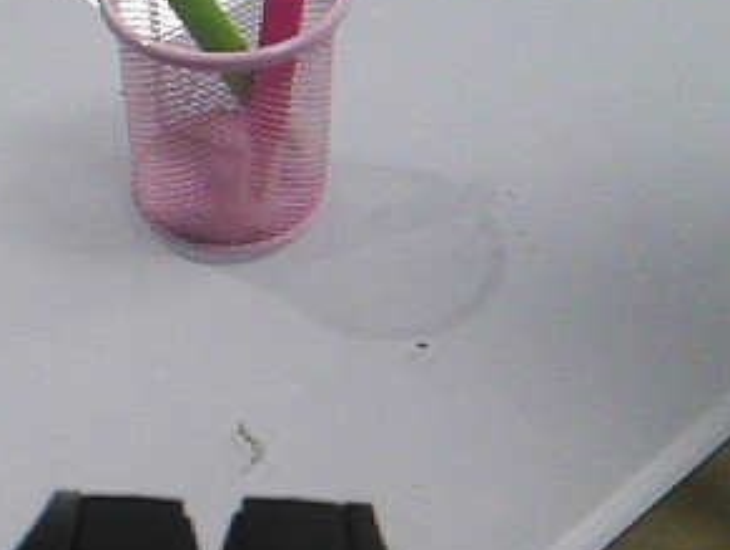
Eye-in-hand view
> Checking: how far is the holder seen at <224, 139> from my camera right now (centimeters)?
43.5 cm
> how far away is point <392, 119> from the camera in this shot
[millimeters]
538 mm
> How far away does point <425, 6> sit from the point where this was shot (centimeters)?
59.0 cm
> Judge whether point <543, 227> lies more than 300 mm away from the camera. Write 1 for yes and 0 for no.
1
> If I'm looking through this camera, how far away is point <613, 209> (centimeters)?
50.8 cm
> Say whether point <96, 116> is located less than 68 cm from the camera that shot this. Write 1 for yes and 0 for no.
1
